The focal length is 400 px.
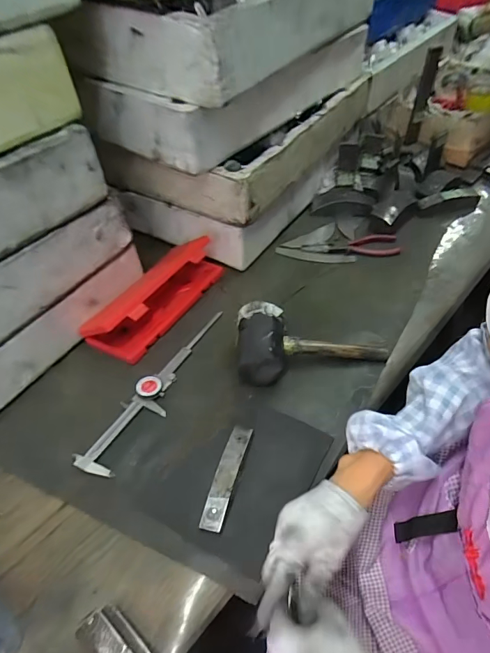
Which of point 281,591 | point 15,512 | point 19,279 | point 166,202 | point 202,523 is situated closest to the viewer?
point 281,591

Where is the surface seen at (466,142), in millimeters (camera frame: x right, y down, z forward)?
(578, -460, 1071)

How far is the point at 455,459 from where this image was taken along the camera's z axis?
420 millimetres

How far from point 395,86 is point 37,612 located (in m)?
1.36

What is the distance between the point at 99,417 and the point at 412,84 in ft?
4.24

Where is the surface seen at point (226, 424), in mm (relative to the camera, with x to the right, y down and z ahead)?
(-24, 142, 553)

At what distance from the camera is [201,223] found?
2.534 ft

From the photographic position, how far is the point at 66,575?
43.0 centimetres

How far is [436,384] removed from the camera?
39.0cm

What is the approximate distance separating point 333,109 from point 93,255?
0.59 metres

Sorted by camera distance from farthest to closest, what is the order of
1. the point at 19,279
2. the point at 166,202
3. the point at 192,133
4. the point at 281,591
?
the point at 166,202 → the point at 192,133 → the point at 19,279 → the point at 281,591

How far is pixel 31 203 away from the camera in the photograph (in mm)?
545

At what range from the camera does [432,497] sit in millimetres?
406

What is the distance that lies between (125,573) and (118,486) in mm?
106

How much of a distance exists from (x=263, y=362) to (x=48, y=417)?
307 mm

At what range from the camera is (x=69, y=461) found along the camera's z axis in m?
0.52

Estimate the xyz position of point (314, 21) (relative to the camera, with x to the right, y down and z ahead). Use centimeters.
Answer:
(12.6, -49.3, 76.6)

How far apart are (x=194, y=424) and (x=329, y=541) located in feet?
0.91

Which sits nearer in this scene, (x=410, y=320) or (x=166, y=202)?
(x=410, y=320)

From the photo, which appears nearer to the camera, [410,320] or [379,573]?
[379,573]

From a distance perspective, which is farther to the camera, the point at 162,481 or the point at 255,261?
the point at 255,261

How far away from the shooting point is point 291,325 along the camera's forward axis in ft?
2.30

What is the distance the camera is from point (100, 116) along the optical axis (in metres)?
0.72
